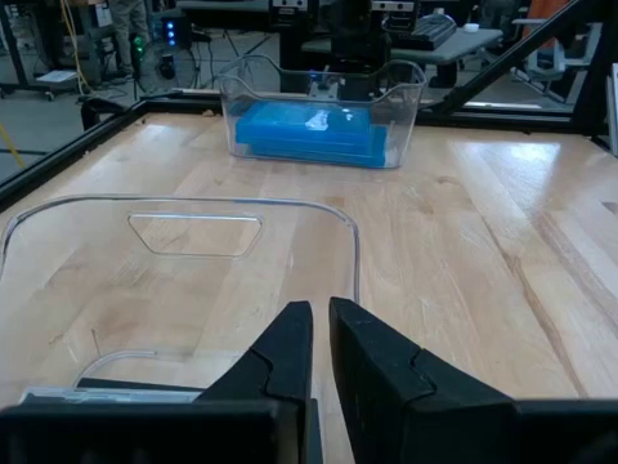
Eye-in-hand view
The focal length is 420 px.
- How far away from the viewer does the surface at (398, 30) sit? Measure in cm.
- 54.2 centimetres
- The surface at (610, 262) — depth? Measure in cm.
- 39.5 centimetres
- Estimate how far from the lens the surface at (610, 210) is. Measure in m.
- 0.484 metres
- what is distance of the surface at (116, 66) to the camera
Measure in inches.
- 160.9 inches
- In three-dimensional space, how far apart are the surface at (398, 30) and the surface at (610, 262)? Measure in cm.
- 35.8 centimetres
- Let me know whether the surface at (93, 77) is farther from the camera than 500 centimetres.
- nope
